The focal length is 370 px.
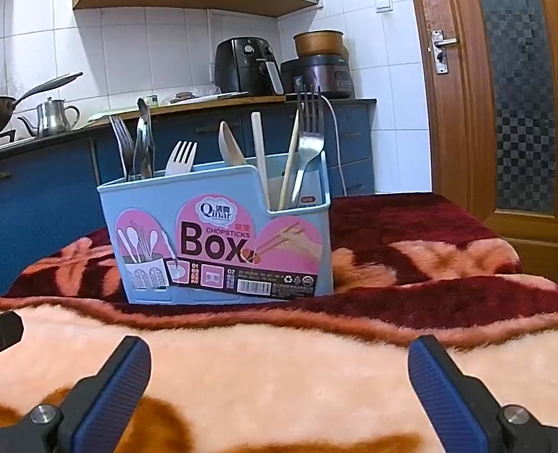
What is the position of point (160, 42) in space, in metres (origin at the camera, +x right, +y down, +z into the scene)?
(-0.491, -0.777, 1.339)

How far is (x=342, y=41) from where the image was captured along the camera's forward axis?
158.5 centimetres

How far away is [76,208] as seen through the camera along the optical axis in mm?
756

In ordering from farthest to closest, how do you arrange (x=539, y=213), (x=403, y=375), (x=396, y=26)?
(x=396, y=26) → (x=539, y=213) → (x=403, y=375)

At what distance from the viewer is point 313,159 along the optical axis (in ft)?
0.996

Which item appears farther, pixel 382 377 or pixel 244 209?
pixel 244 209

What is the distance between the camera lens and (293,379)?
19.0cm

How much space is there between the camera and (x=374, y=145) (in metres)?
1.652

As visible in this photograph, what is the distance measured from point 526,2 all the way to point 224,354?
1.514m

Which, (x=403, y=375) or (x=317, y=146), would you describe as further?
(x=317, y=146)

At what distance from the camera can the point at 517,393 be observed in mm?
144

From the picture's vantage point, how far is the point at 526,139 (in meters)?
1.129

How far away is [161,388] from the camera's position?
19.0 cm

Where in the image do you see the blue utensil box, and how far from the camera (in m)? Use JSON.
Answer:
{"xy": [218, 232], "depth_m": 0.273}

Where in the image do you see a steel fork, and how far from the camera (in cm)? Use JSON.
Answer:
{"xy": [309, 137], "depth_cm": 30.4}

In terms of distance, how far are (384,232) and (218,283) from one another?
0.681 ft

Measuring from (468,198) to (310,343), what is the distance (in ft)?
4.446

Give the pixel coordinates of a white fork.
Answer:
(181, 157)

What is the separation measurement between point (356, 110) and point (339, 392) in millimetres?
1499

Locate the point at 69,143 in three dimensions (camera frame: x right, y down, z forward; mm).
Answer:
(-476, -194, 723)

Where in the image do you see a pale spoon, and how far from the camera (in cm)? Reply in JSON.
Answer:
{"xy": [228, 146], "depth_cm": 29.5}
